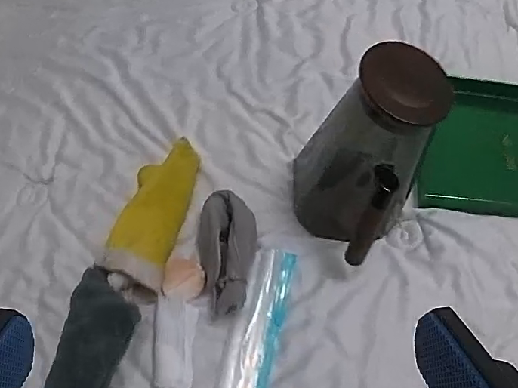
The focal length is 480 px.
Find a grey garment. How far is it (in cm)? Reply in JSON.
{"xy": [227, 236], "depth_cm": 56.1}
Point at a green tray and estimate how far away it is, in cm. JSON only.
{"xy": [513, 151], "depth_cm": 62.2}
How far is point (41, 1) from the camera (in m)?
0.95
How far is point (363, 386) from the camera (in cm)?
45.5
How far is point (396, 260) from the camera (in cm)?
53.5
